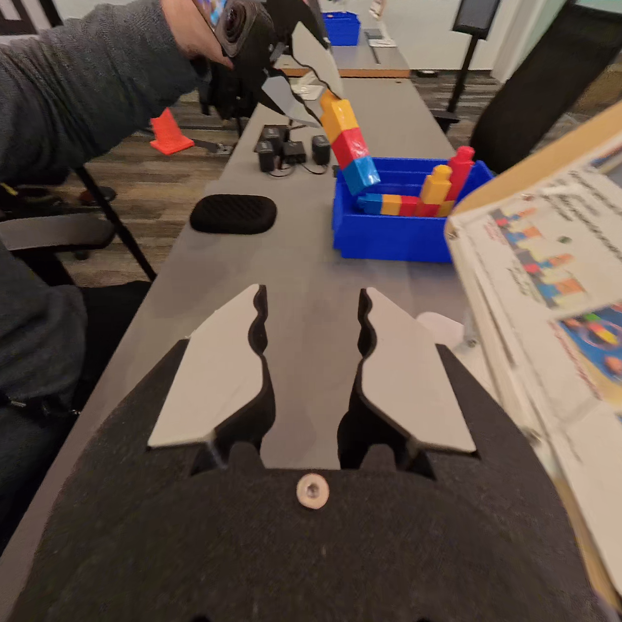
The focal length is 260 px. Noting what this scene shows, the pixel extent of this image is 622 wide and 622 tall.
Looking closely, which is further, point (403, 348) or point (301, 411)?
point (301, 411)

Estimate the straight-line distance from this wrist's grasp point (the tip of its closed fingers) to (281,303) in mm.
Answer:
303

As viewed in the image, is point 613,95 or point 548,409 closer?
point 548,409

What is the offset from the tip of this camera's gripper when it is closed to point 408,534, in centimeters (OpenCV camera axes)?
(1.5, 4.8, -9.9)

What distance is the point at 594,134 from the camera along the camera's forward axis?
23.1 centimetres

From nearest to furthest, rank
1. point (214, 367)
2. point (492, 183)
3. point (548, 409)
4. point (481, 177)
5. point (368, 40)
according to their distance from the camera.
point (214, 367)
point (548, 409)
point (492, 183)
point (481, 177)
point (368, 40)

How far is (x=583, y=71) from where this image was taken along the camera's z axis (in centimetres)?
79.3

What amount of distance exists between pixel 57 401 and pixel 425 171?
73.5cm

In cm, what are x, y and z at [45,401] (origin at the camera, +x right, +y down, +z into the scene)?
(-32.2, 10.9, 31.7)

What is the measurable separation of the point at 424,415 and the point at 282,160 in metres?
0.959

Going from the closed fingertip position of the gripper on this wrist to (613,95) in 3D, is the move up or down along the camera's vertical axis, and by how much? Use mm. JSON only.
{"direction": "up", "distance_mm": 2523}

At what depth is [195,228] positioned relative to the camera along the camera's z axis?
0.556 meters

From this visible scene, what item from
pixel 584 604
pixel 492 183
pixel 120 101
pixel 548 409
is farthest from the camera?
pixel 120 101

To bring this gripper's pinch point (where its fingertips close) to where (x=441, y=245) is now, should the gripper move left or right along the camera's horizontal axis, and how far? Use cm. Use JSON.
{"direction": "right", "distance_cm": 22.8}

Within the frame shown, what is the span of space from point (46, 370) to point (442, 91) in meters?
4.832

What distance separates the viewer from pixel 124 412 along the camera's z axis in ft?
0.218

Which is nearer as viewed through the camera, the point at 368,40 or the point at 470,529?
the point at 470,529

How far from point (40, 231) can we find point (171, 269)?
0.827 ft

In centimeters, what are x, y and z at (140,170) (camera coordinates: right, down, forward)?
(-145.4, -119.5, 222.1)

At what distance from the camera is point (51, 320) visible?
0.362 metres

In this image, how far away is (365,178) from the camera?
35.6 centimetres

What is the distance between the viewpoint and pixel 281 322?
41.8cm

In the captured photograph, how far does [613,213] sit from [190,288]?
513mm

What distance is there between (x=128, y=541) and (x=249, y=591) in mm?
22

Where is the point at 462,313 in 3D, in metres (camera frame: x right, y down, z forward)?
(0.248, 0.004, 0.428)

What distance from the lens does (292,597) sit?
3.8 centimetres

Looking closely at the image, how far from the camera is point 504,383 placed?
0.174m
